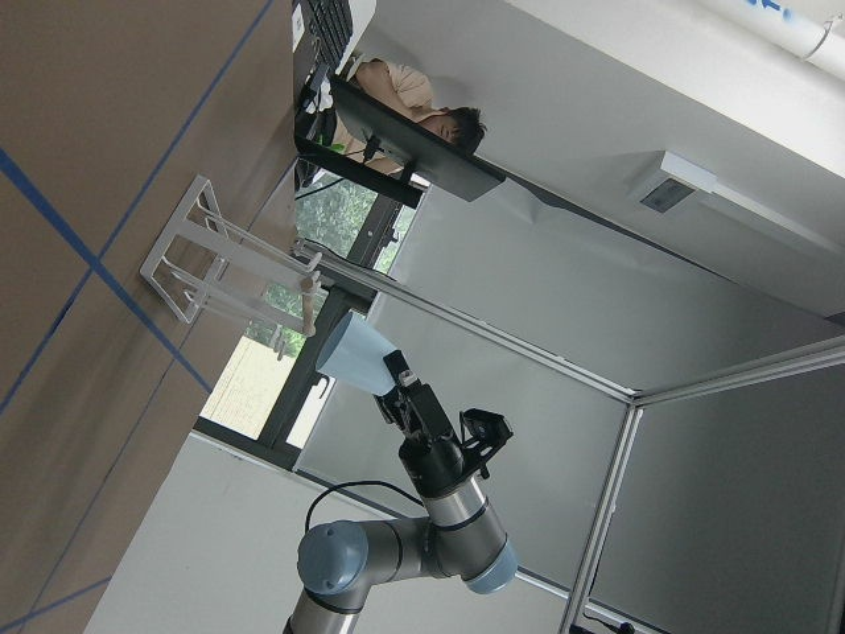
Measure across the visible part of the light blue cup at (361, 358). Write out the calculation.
Real size ~ 7.1 cm
Opposite edges: (351, 384), (373, 329)
Size in pixels = sqrt((373 - 351)**2 + (384 - 329)**2) = 59 px
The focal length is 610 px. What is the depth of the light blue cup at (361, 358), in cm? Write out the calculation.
Depth = focal length * real size / size in pixels = 610 * 7.1 / 59 = 73.4 cm
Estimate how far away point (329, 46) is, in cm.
130.5
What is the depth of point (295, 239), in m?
1.429
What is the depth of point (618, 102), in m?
2.357
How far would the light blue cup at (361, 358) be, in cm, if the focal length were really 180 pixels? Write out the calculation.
Depth = focal length * real size / size in pixels = 180 * 7.1 / 59 = 21.7 cm
